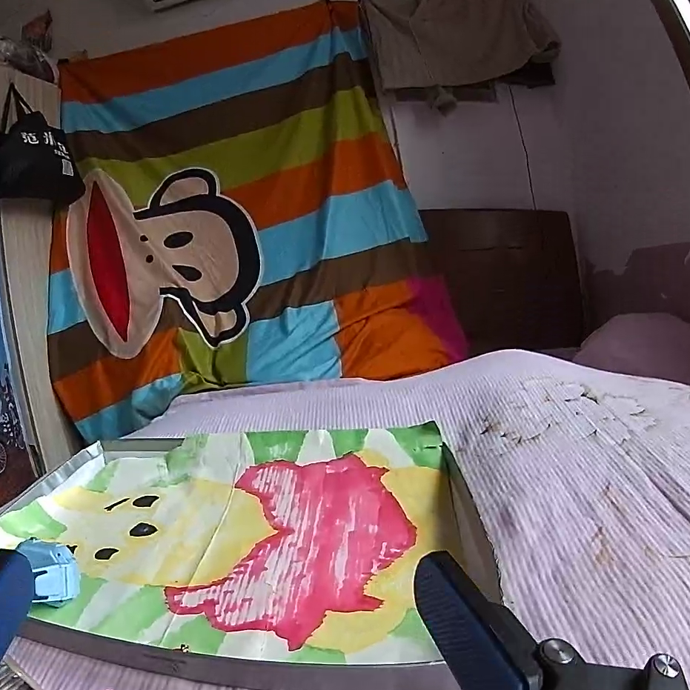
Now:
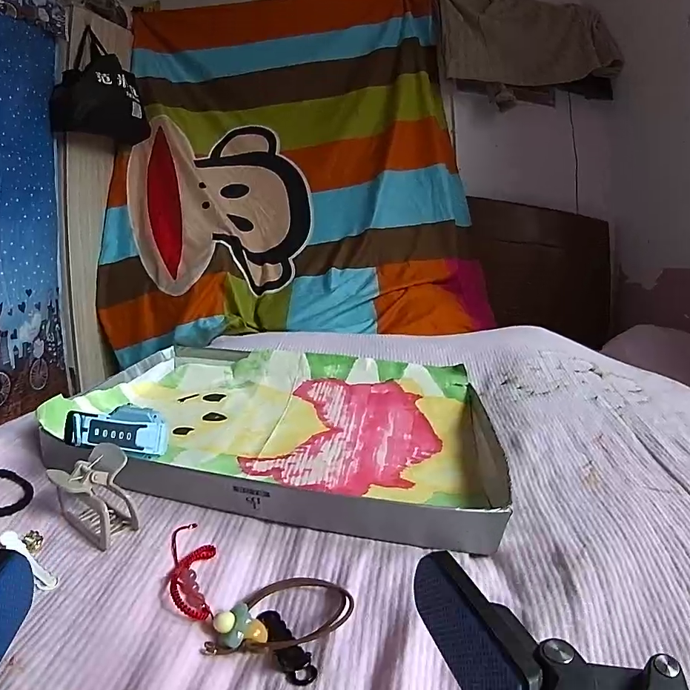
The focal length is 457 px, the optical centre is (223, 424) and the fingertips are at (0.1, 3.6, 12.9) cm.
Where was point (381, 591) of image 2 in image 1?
out of view
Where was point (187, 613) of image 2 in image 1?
out of view
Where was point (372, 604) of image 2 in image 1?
out of view
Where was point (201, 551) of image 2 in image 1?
out of view
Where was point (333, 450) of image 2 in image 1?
[280, 565]
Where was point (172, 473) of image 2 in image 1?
[73, 637]
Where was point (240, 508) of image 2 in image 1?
[161, 668]
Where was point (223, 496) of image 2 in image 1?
[137, 659]
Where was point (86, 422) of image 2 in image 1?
out of view
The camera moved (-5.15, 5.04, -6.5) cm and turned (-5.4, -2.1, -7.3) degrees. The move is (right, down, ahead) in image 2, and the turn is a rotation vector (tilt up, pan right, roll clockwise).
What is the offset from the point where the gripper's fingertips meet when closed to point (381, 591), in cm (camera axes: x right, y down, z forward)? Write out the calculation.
Same point in image 1: out of view, so can't triangulate
Depth by eye ≈ 22.6 cm
Right of the camera ≈ 8.6 cm
Down from the camera ≈ 9.0 cm
From the fingertips = (right, down, depth) − fingertips = (8.6, 9.0, 22.6) − (0.1, 3.6, 12.9) = (8.5, 5.4, 9.7) cm
Between the fingers? no
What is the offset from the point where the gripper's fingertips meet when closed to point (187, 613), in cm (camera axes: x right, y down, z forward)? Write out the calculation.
Same point in image 1: out of view, so can't triangulate
Depth by eye ≈ 21.6 cm
Right of the camera ≈ -1.8 cm
Down from the camera ≈ 9.5 cm
From the fingertips = (right, down, depth) − fingertips = (-1.8, 9.5, 21.6) − (0.1, 3.6, 12.9) = (-1.9, 5.9, 8.7) cm
Between the fingers? no
